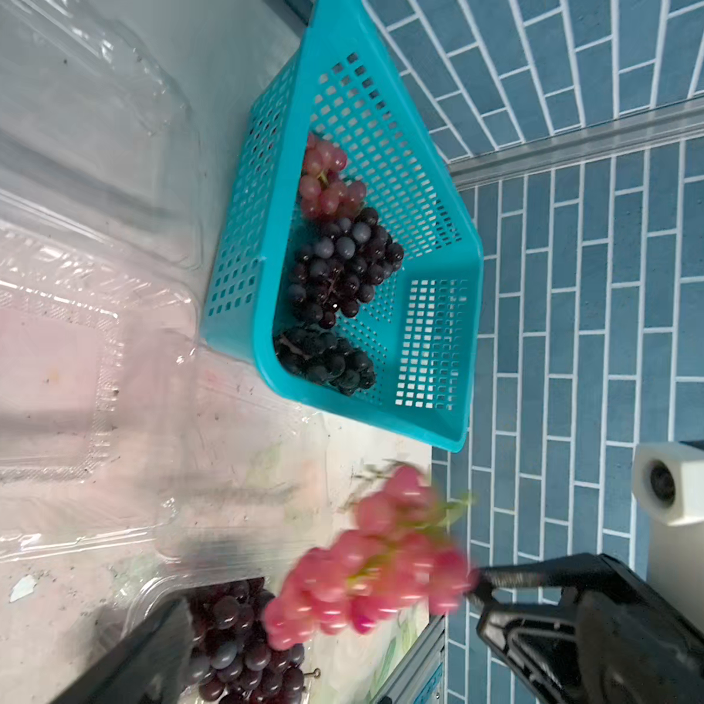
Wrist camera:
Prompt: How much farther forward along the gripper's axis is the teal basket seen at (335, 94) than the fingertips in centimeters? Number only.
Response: 32.1

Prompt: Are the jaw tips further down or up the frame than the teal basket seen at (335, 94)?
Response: down

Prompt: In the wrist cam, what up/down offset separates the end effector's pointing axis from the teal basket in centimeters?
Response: up: 13.5

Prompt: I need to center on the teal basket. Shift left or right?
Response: left

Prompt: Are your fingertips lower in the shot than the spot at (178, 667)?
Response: no

